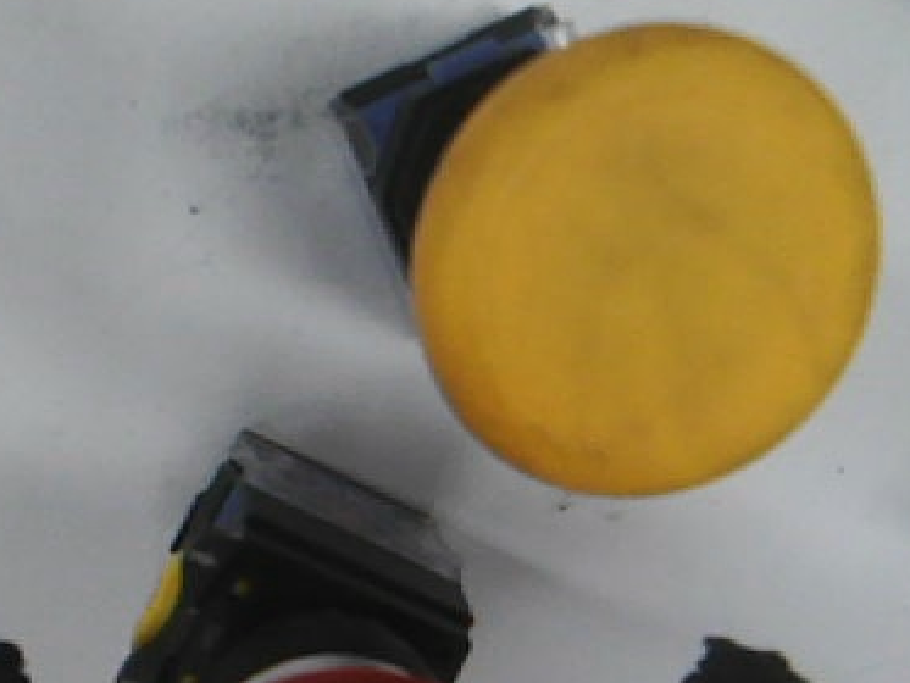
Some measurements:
| measured depth of the yellow button at [645, 252] | 94 mm. |
| the yellow button at [645, 252] - width | 37 mm. |
